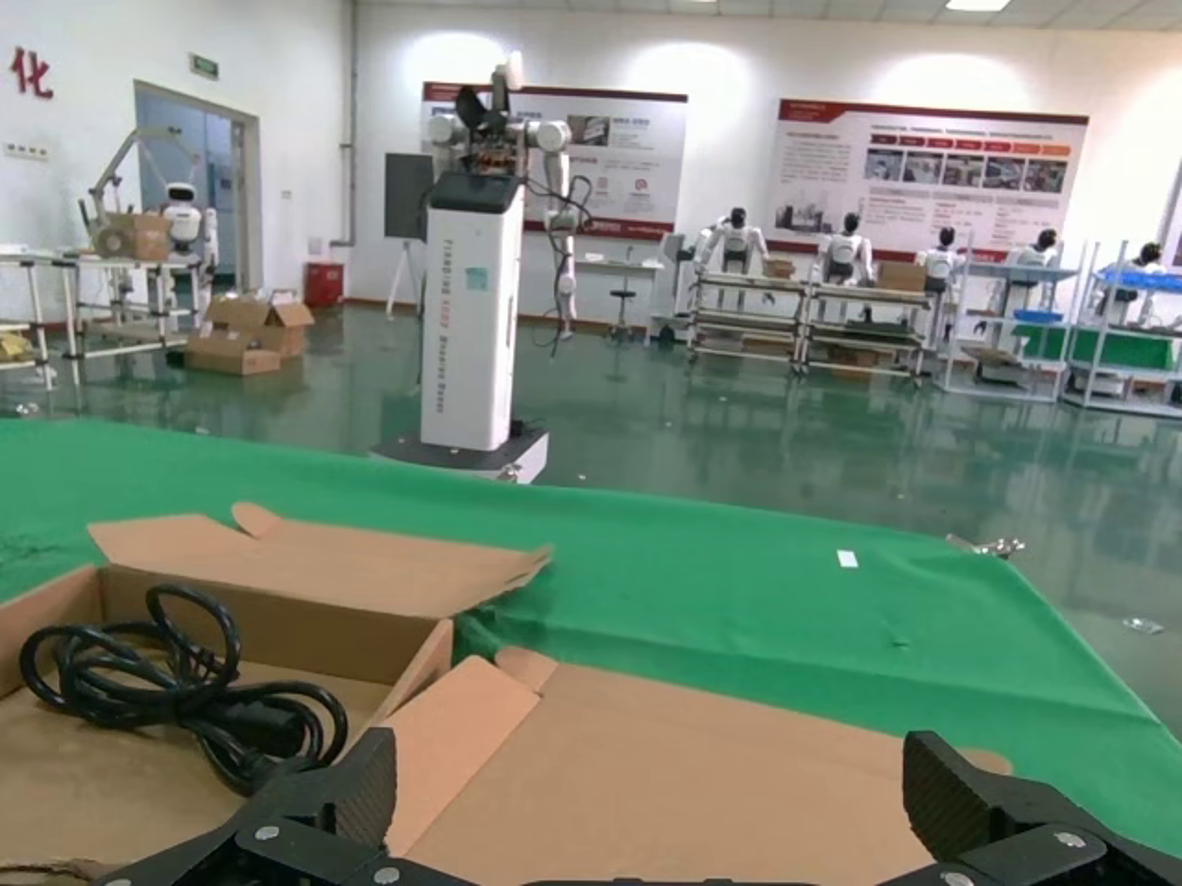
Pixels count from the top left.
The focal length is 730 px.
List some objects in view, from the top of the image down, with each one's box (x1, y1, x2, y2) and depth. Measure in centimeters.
1. green exit sign: [190, 54, 220, 81]; 554.4 cm
2. white robot: [375, 55, 585, 482]; 242.0 cm
3. wall poster: [421, 83, 687, 240]; 652.7 cm
4. wall poster: [763, 100, 1088, 260]; 618.6 cm
5. white robot: [696, 207, 768, 310]; 635.8 cm
6. white robot: [813, 212, 875, 286]; 631.1 cm
7. brown cardboard box: [94, 214, 172, 262]; 431.5 cm
8. white robot: [916, 227, 966, 347]; 599.1 cm
9. metal shelf rack: [936, 244, 1082, 402]; 599.0 cm
10. metal shelf rack: [0, 253, 63, 391]; 373.6 cm
11. brown cardboard box: [877, 260, 925, 293]; 618.2 cm
12. red box: [305, 262, 344, 308]; 679.8 cm
13. brown cardboard box: [187, 299, 283, 377]; 461.2 cm
14. brown cardboard box: [266, 303, 314, 358]; 498.8 cm
15. open cardboard box: [0, 504, 549, 864]; 45.0 cm
16. black power cable: [18, 585, 347, 794]; 43.7 cm
17. brown cardboard box: [388, 650, 931, 886]; 36.9 cm

